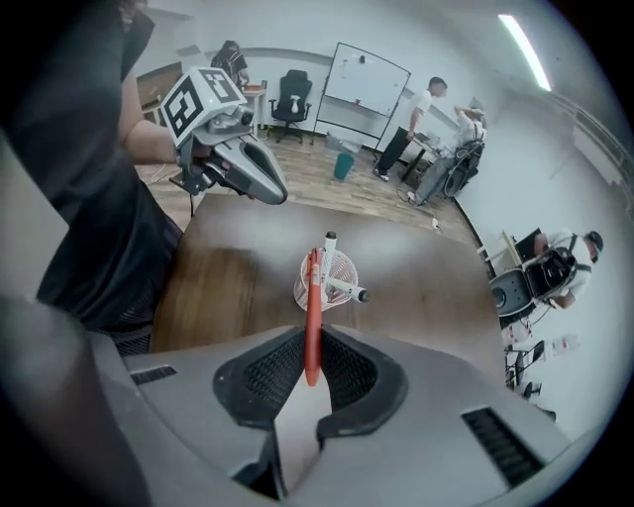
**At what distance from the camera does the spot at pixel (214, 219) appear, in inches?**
around 12.5 in

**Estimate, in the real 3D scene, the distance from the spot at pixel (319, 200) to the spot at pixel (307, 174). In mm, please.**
around 495 mm

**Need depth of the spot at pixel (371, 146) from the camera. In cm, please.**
around 257.2 cm

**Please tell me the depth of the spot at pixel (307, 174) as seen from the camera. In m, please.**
around 1.802 m

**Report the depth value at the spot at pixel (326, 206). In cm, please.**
around 157.4 cm

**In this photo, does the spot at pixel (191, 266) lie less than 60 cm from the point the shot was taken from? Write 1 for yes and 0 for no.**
1

